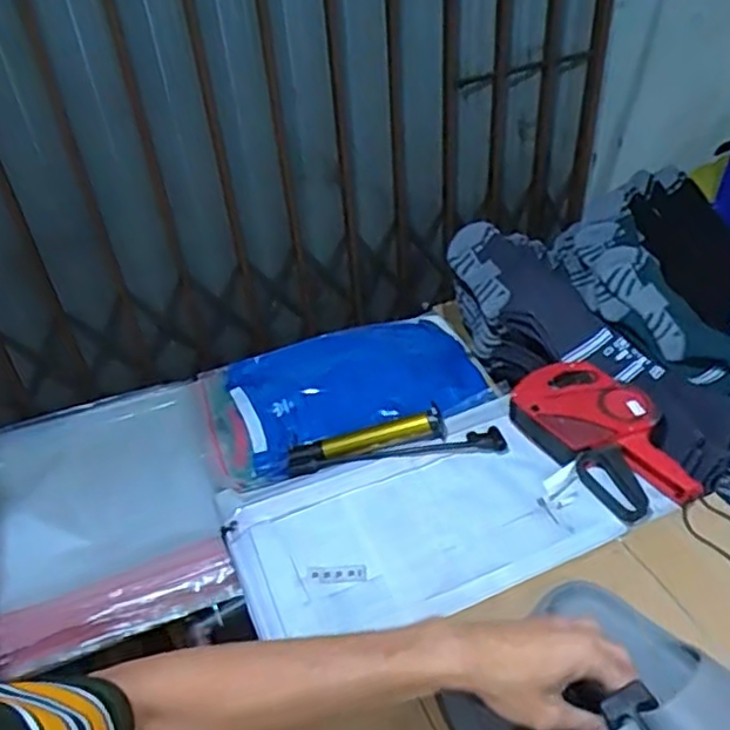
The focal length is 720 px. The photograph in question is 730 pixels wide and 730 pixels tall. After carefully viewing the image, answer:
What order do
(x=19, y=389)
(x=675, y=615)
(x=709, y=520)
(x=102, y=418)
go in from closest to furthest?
(x=675, y=615)
(x=709, y=520)
(x=102, y=418)
(x=19, y=389)

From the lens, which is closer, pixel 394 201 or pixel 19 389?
pixel 19 389

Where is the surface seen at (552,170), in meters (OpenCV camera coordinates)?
(0.574, -0.595, 2.195)

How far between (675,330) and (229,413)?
2.067 feet

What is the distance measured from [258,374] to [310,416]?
12.2 centimetres

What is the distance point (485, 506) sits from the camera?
0.78 meters

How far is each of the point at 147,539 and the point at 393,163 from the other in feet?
5.04

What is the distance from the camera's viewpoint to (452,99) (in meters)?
2.01

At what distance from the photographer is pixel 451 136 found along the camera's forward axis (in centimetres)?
211.3

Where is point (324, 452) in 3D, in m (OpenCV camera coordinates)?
(-0.049, 0.105, 0.860)

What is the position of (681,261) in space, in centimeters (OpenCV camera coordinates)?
(50.3, -16.5, 114.0)

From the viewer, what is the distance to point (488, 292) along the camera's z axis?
1.03 meters

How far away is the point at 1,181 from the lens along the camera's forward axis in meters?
1.53

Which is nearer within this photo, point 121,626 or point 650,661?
point 650,661

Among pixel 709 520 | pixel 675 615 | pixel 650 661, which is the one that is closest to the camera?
pixel 650 661

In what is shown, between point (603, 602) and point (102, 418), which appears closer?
point (603, 602)

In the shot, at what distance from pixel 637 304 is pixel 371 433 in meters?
0.44

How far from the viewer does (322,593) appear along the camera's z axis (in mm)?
713

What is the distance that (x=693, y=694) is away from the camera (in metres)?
0.51

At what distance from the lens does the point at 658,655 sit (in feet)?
1.97

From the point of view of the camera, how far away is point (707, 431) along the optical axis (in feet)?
2.70

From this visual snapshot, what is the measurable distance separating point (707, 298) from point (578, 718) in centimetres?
84.1

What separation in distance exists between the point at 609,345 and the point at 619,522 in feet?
0.95
